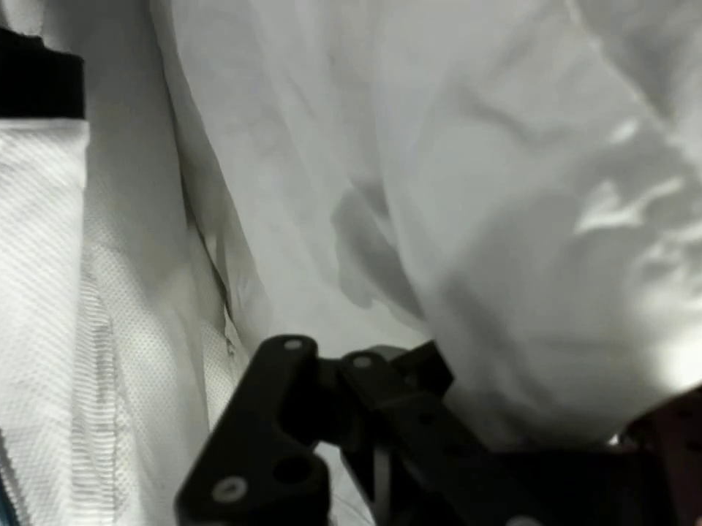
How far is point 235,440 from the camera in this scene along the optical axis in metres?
0.096

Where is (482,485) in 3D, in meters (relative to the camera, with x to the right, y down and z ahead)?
(0.019, 0.032, 0.076)

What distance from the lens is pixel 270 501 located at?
0.281ft

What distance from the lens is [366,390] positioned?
0.359ft

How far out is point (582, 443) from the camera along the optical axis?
95 millimetres

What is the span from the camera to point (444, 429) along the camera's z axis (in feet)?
0.305

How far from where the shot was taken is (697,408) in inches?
3.46

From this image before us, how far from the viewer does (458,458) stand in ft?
0.278

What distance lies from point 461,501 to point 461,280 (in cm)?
5.2

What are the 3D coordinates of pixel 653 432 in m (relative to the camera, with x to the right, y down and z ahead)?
(0.051, 0.028, 0.086)

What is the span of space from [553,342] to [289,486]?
5.5cm

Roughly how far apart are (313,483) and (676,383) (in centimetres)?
6.6

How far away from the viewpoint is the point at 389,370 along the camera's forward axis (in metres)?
0.117

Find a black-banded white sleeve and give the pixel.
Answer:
(7, 189)
